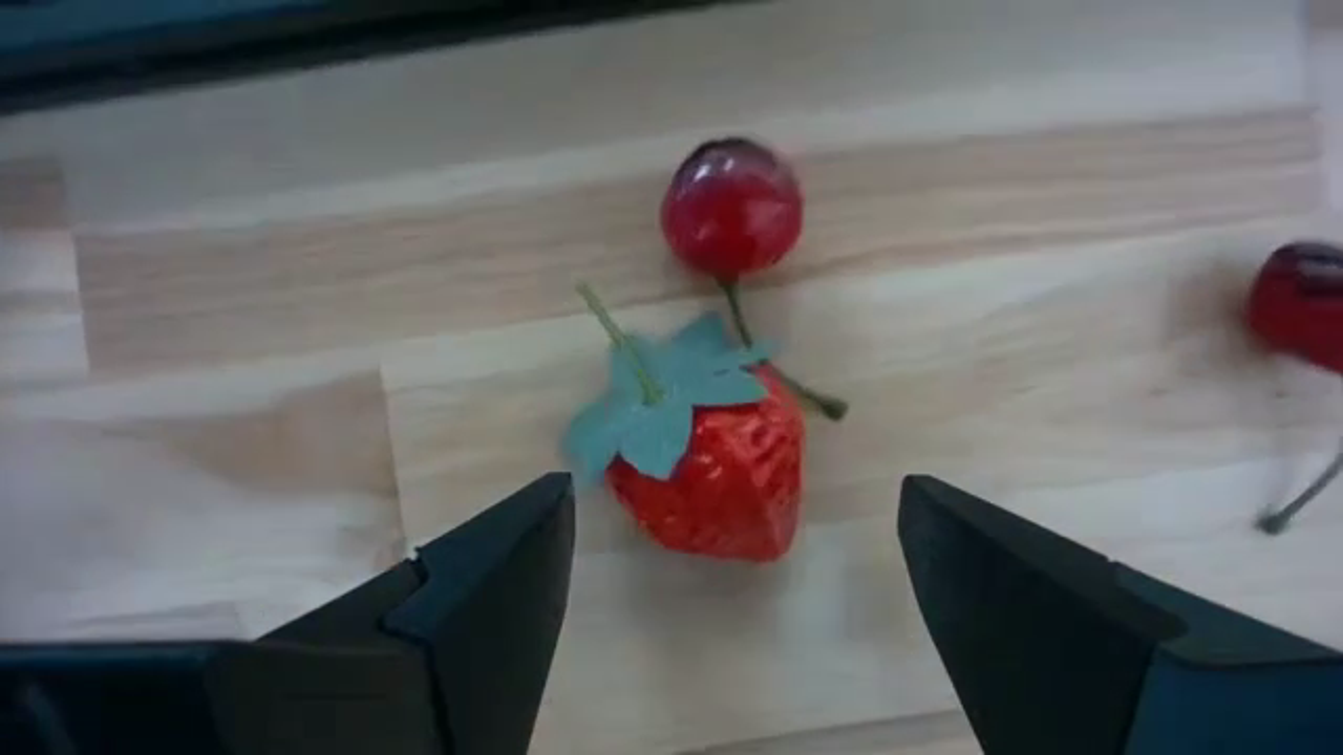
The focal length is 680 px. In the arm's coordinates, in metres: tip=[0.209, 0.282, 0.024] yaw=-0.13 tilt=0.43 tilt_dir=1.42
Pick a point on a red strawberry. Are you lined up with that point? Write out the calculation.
Red strawberry: pixel (714, 472)
Going straight down, the gripper lands at: (739, 503)
Offset right in the image ≈ -0.005 m
Offset up in the image ≈ 0.005 m
Image right, in the arm's axes = (cos(yaw), sin(yaw)) = (cos(-0.13), sin(-0.13)) = (0.992, -0.130)
Image up, in the arm's axes = (-sin(yaw), cos(yaw)) = (0.130, 0.992)
Move = offset right · image right + offset up · image up = -0.005 · (0.992, -0.130) + 0.005 · (0.130, 0.992) = (-0.004, 0.006) m
New position = tip + move = (0.209, 0.282) + (-0.004, 0.006) = (0.205, 0.288) m
Distance to move = √((-0.004)² + 0.006²) = 0.007 m
Lined up (within 0.02 m)? 0.007 < 0.02, so yes
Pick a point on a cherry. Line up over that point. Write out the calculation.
Cherry: pixel (731, 206)
Going straight down, the gripper lands at: (739, 503)
Offset right in the image ≈ -0.001 m
Offset up in the image ≈ 0.047 m
Image right, in the arm's axes = (cos(yaw), sin(yaw)) = (cos(-0.13), sin(-0.13)) = (0.992, -0.130)
Image up, in the arm's axes = (-sin(yaw), cos(yaw)) = (0.130, 0.992)
Move = offset right · image right + offset up · image up = -0.001 · (0.992, -0.130) + 0.047 · (0.130, 0.992) = (0.005, 0.047) m
New position = tip + move = (0.209, 0.282) + (0.005, 0.047) = (0.214, 0.329) m
Distance to move = √(0.005² + 0.047²) = 0.047 m
Lined up already (within 0.02 m)? 0.047 ≥ 0.02, so no
